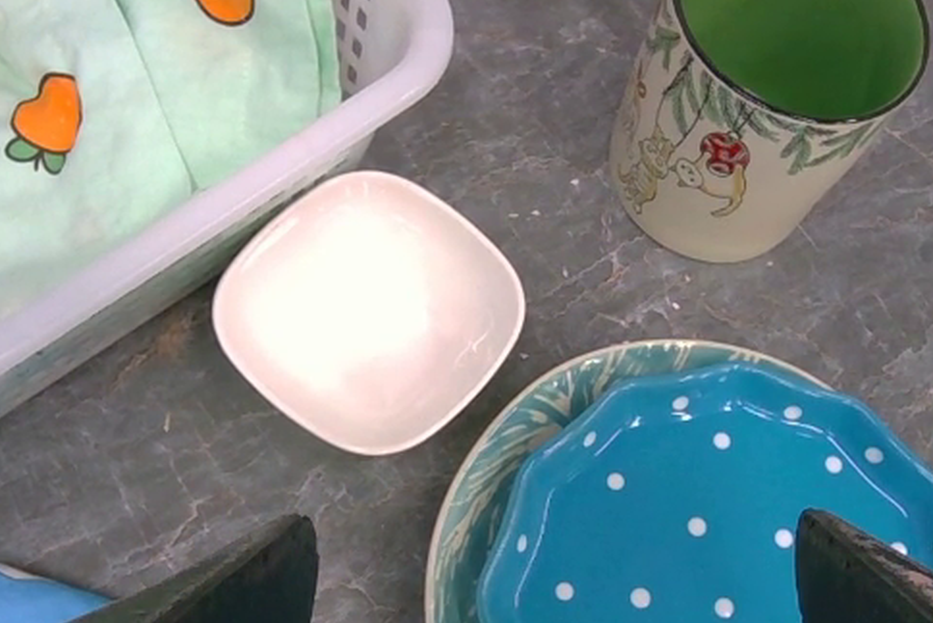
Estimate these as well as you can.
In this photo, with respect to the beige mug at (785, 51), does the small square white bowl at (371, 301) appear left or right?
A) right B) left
B

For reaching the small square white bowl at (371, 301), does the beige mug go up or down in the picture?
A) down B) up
A

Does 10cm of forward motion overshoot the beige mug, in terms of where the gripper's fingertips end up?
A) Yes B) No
B

